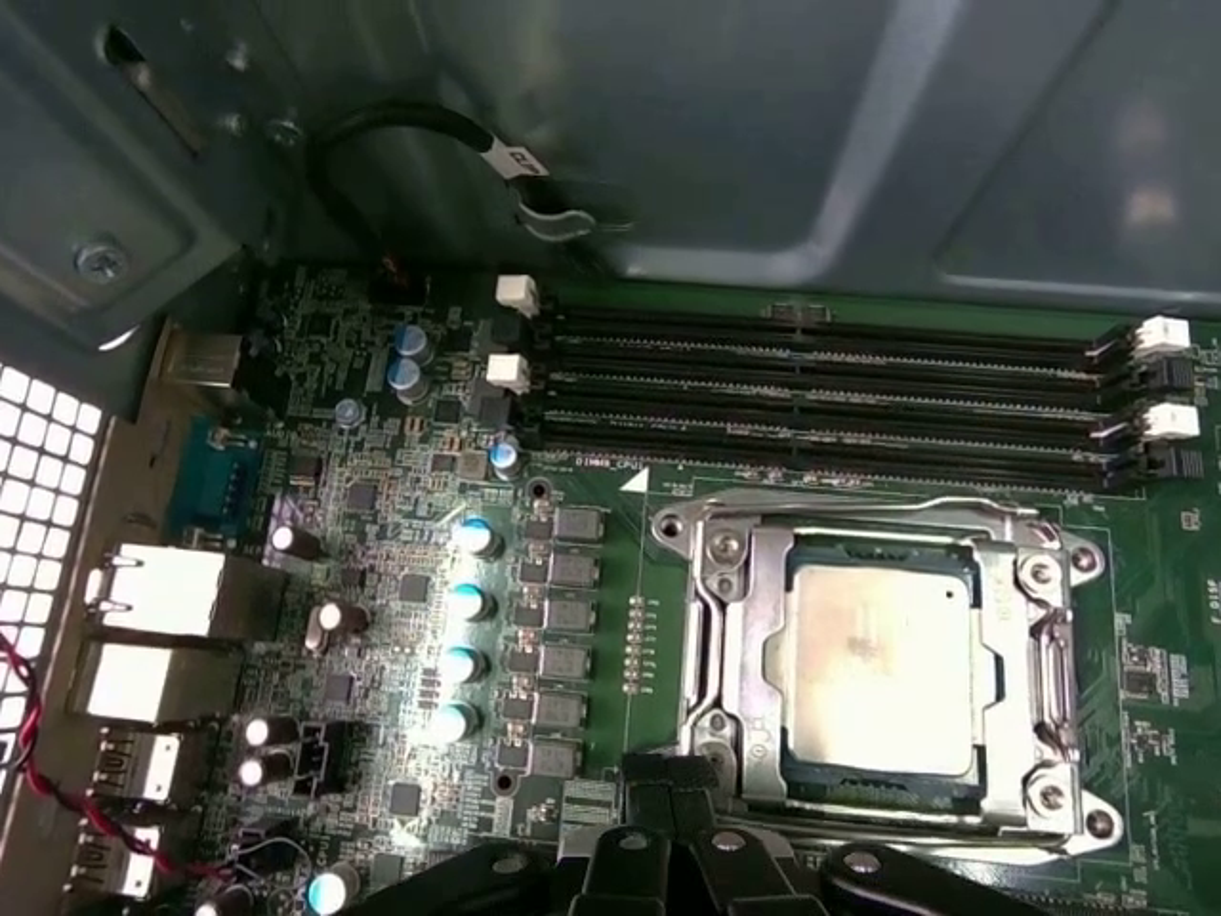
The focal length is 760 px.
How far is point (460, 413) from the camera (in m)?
0.19
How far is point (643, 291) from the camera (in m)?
0.19
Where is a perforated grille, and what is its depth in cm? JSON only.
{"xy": [48, 430], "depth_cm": 13.8}
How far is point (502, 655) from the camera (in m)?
0.17
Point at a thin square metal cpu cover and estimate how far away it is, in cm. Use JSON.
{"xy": [874, 682], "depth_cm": 16.0}
